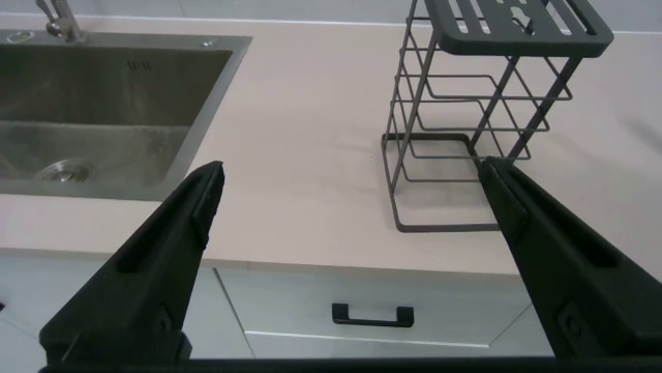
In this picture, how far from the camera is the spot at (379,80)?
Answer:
560 mm from the camera.
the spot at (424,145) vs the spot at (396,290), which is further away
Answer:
My answer is the spot at (424,145).
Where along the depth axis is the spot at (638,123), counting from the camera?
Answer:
That's 500 mm.
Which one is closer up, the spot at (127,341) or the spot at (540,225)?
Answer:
The spot at (127,341).
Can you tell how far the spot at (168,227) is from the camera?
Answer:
95 mm.
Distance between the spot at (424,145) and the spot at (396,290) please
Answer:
Best guess: 187 mm.
